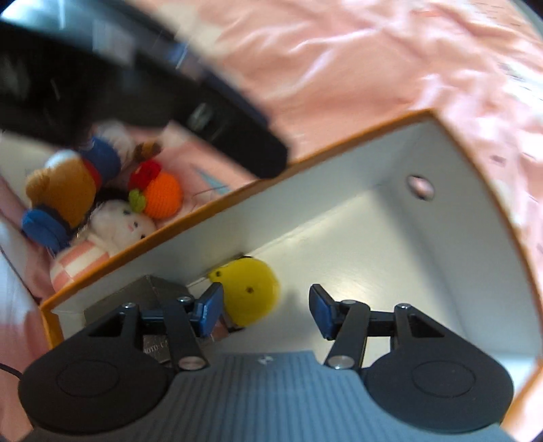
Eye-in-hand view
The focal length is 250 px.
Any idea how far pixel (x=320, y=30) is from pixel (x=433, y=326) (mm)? 344 millimeters
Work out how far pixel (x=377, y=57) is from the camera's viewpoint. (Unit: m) 0.254 meters
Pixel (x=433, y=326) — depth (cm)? 6.6 centimeters
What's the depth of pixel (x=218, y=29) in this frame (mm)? 233 millimeters
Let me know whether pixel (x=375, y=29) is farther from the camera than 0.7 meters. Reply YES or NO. NO
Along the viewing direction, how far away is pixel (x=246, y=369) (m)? 0.054 meters
